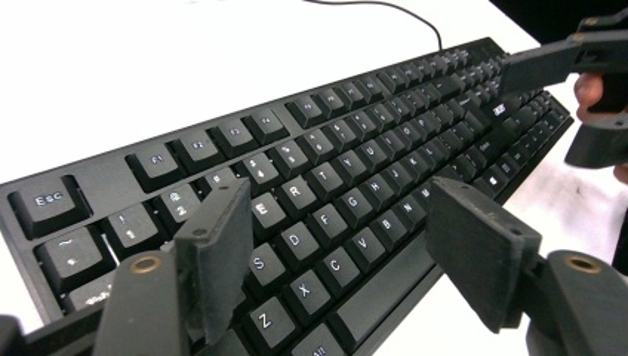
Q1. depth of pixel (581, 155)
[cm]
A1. Estimated at 14.2 cm.

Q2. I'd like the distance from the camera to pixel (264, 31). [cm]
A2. It's 24.4 cm away.

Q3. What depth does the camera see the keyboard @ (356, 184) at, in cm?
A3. Maybe 17.2 cm.

